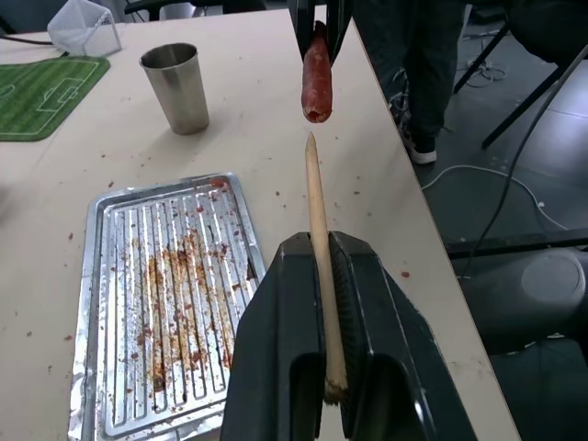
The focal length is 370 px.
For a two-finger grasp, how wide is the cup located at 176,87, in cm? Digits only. 5.1
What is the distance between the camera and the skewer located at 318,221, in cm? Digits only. 9.6
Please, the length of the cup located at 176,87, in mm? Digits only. 99
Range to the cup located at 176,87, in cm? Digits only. 37.7
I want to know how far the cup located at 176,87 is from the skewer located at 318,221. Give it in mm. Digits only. 337
